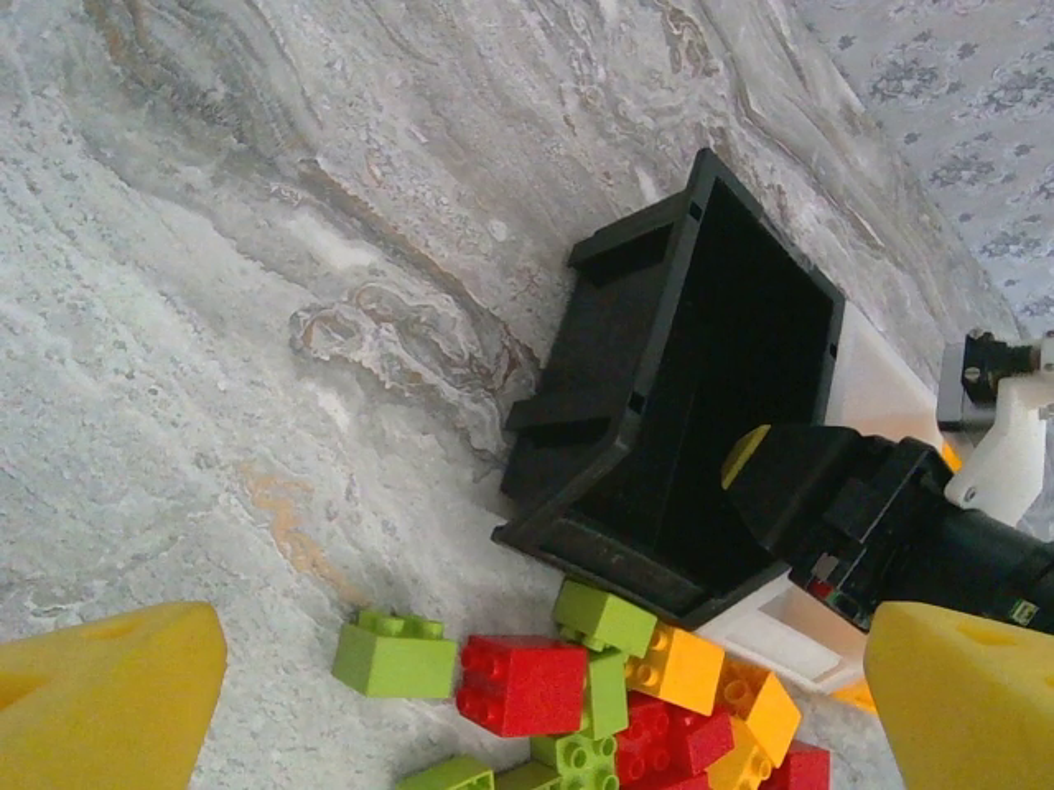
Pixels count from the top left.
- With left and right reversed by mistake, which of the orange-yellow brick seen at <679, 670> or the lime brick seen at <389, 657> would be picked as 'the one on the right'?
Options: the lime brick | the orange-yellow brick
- the lime brick
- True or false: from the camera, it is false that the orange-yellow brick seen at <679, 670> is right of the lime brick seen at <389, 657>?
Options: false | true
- false
